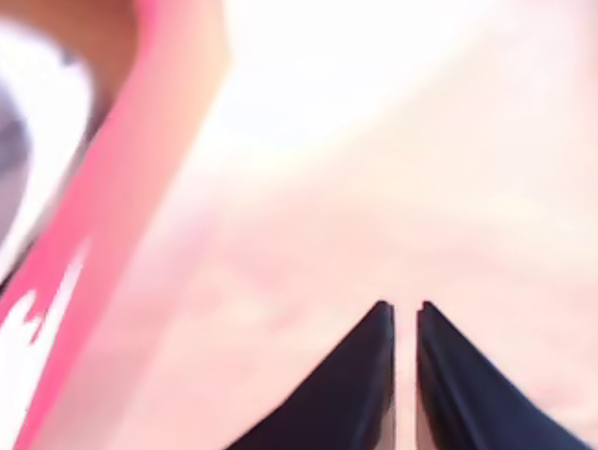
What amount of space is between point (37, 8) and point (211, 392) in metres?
0.19

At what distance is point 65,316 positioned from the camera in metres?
0.30

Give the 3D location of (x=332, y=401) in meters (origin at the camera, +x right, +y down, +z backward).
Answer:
(0.004, 0.020, -0.099)

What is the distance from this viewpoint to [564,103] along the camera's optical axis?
0.34 metres

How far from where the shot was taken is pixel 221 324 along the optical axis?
0.33 meters

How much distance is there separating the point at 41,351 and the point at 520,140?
196 millimetres

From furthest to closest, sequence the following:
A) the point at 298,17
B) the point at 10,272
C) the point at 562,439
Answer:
the point at 298,17, the point at 10,272, the point at 562,439

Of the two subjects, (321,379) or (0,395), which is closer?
(321,379)

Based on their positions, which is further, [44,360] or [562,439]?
[44,360]

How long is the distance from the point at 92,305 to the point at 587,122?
208mm

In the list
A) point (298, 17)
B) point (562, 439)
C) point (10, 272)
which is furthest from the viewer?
point (298, 17)

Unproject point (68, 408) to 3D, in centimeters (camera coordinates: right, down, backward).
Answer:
(-8.2, 6.5, -32.0)

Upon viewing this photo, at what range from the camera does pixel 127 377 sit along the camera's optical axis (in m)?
0.32

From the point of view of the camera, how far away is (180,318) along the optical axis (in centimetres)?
32.7

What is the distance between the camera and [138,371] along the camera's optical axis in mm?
322

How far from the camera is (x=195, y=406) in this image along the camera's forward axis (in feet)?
1.03

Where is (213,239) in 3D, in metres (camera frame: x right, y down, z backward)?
(-0.033, 0.006, -0.338)

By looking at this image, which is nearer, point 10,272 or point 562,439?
point 562,439

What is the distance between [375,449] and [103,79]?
0.29 metres

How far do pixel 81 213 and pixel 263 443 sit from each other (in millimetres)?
198

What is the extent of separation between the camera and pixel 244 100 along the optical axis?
35.9 cm

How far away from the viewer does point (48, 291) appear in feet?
0.90
